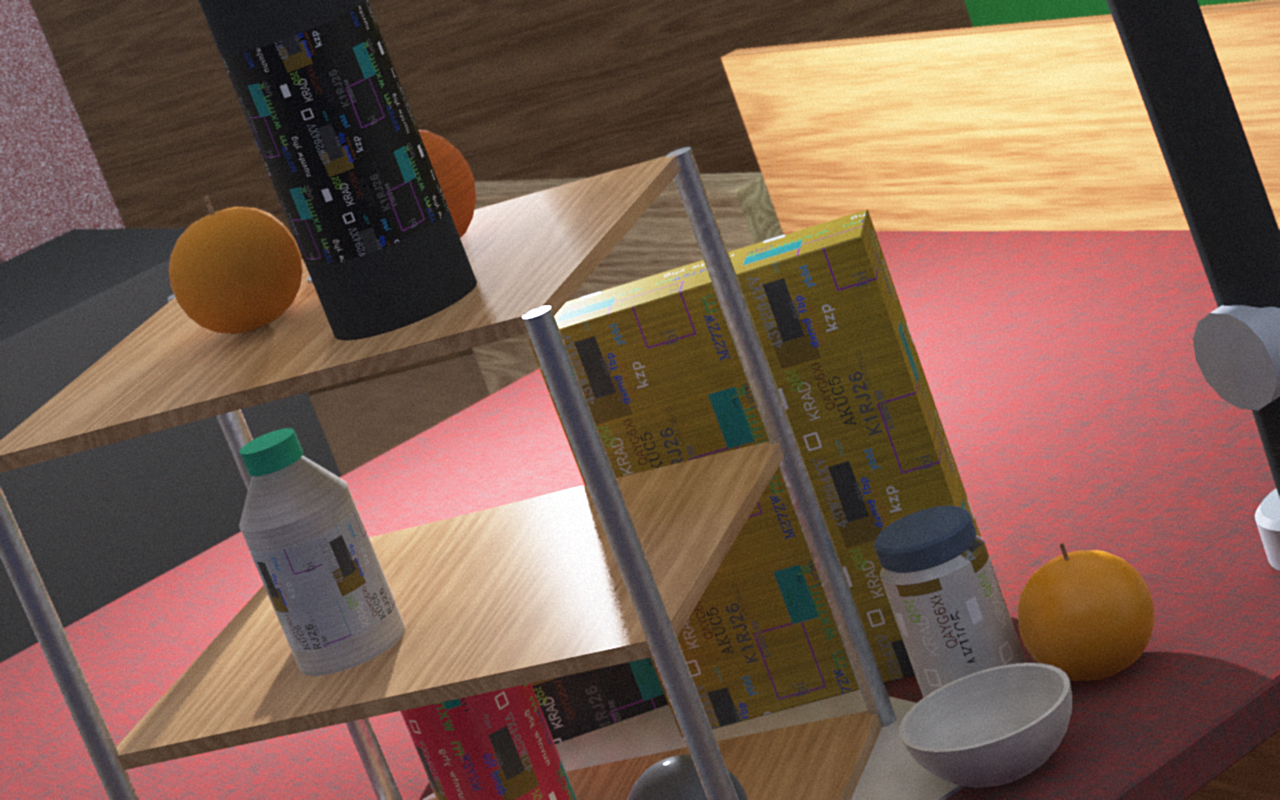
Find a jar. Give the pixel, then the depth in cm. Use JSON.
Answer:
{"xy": [945, 596], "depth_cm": 161.5}

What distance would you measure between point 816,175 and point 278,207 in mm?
2783

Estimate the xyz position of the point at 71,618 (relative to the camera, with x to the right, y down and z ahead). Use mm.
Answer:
(-544, 209, 2825)

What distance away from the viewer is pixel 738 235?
373.5cm

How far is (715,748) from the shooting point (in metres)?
1.423

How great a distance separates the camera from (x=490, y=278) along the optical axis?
146.2 centimetres

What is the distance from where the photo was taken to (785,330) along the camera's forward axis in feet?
5.470

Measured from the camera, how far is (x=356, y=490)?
2.516 meters

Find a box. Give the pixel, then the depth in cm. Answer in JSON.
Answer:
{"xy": [841, 426], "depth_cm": 168.2}

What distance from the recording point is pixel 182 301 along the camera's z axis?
4.999 feet

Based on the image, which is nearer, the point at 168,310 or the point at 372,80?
the point at 372,80

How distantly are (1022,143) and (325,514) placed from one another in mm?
1129

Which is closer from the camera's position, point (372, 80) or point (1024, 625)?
point (372, 80)

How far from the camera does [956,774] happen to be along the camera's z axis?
1535 mm

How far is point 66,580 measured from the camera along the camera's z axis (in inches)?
111.05

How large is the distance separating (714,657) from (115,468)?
1234 millimetres

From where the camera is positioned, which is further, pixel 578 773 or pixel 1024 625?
pixel 578 773

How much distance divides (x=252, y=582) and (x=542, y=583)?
86.9 centimetres

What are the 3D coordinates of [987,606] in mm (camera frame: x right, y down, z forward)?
(191, 114, 1625)
